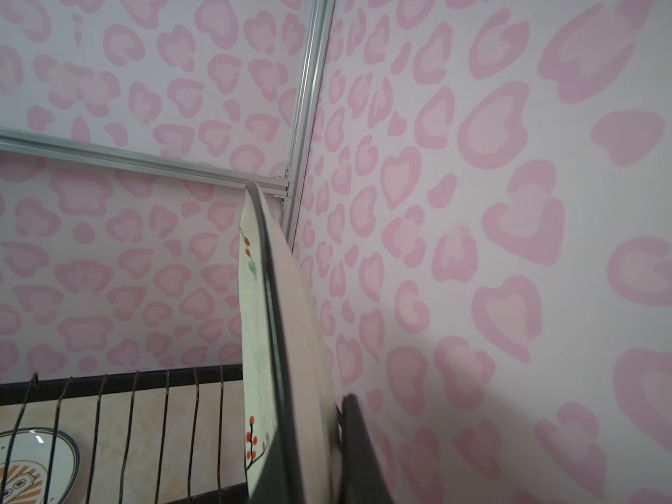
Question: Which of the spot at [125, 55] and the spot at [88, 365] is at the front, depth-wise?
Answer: The spot at [125, 55].

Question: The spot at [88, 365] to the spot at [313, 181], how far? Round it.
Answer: Around 23 inches.

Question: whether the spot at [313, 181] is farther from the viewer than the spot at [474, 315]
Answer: Yes.

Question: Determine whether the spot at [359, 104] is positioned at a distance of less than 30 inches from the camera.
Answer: Yes.

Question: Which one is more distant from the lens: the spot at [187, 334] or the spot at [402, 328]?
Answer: The spot at [187, 334].

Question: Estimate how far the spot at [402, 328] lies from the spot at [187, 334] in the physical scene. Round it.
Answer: Around 20 inches.

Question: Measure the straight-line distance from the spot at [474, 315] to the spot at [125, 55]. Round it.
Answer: Around 24 inches.

